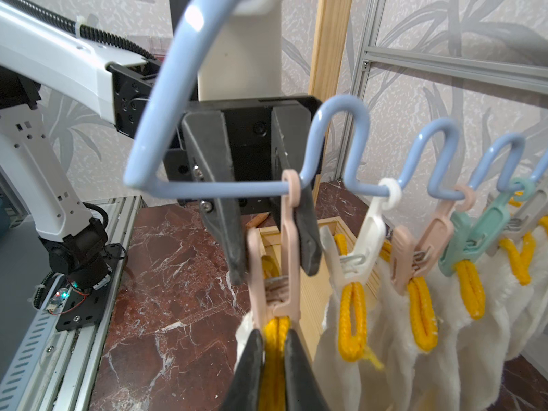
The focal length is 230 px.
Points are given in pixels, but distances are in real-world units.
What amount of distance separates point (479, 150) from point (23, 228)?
1098mm

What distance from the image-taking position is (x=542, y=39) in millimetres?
372

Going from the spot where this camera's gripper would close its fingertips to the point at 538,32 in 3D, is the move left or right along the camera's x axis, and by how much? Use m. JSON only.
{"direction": "right", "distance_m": 0.422}

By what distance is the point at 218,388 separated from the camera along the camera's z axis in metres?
0.36

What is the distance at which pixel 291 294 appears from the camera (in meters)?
0.09

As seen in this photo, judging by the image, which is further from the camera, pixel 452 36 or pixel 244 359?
pixel 452 36

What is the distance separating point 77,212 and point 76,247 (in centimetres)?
5.7

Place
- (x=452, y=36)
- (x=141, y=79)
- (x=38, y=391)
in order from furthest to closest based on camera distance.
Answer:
(x=452, y=36) → (x=38, y=391) → (x=141, y=79)

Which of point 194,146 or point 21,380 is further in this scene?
point 21,380

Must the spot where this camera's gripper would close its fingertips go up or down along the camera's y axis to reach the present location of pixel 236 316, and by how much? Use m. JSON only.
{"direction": "down", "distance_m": 0.150}

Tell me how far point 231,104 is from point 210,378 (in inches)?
15.65

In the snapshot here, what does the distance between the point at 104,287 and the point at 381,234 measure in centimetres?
55.8

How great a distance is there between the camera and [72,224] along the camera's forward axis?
0.38 metres

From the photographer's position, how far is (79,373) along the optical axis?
363 millimetres

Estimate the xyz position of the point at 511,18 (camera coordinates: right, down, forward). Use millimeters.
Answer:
(407, -298, 402)

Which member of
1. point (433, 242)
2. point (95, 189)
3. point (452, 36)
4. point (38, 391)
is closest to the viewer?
point (433, 242)

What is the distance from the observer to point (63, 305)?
1.438 ft

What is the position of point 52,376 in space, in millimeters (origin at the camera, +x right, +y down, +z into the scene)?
(-347, 250, 356)

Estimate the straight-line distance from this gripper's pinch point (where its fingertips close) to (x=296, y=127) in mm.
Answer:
92

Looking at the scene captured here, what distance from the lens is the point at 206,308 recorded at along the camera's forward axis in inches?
17.95

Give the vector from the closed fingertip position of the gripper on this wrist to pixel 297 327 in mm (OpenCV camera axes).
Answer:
(10, -4, 0)

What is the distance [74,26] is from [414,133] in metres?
0.68

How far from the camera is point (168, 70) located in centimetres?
5.2

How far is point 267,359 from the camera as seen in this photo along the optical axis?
8.3 cm

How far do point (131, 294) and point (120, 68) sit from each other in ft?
1.40

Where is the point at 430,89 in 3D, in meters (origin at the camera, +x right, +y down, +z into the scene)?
(0.369, -0.253, 0.549)

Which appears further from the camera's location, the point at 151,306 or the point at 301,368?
the point at 151,306
